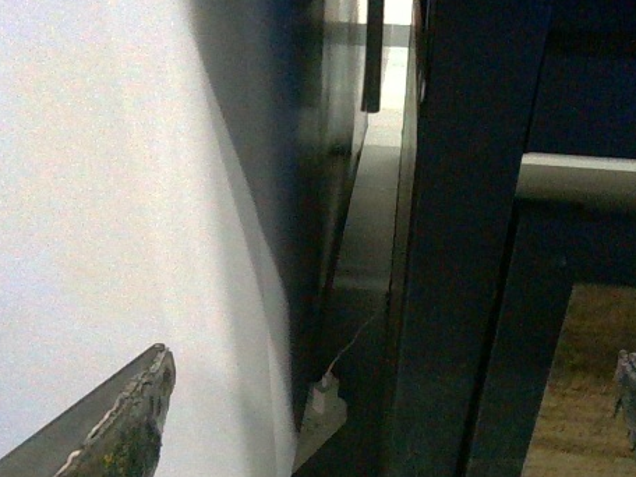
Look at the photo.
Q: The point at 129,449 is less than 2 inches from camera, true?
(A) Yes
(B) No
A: B
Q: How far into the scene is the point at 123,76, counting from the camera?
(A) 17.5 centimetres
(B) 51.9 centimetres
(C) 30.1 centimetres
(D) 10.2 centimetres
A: A
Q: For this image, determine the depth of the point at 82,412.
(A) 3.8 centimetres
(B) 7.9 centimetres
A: B
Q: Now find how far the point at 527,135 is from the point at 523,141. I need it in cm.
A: 0.3 centimetres.
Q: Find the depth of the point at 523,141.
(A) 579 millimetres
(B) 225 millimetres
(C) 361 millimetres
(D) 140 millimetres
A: B
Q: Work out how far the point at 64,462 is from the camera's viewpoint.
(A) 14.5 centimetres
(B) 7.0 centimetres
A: B
